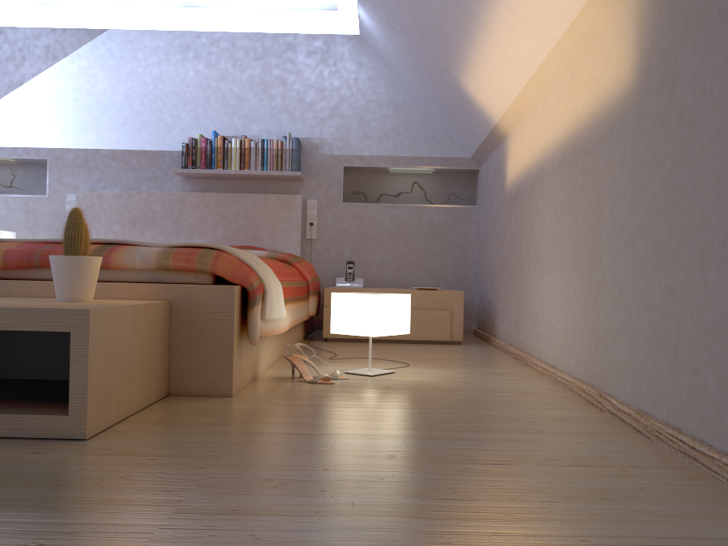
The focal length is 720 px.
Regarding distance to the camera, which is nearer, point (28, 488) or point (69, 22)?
point (28, 488)

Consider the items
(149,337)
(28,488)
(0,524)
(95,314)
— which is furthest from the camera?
(149,337)

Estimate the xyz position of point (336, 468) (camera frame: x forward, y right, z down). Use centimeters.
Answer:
(147, -6, 40)

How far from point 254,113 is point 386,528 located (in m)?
4.61

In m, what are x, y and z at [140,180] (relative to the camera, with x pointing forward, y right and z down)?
(5.38, -1.67, -0.69)

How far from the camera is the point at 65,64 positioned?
5.40m

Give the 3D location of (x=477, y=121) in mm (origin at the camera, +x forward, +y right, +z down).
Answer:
(4452, 707, -940)

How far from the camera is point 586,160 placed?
253cm

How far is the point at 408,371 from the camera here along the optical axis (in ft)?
10.0

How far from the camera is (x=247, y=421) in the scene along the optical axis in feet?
6.37

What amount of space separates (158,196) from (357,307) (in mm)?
2917

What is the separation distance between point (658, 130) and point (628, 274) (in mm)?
428

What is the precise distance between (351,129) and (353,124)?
5cm

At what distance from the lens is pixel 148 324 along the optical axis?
6.91 ft

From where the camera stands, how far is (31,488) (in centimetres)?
130

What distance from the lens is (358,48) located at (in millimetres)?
5353

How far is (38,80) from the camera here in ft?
17.7

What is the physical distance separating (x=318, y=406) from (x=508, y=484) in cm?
90

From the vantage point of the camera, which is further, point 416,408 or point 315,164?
point 315,164

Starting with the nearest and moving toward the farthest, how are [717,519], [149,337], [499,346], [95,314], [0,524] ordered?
[0,524]
[717,519]
[95,314]
[149,337]
[499,346]

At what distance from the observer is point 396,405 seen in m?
2.22

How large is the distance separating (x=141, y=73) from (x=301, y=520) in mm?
4890

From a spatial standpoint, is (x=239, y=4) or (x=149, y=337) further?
(x=239, y=4)
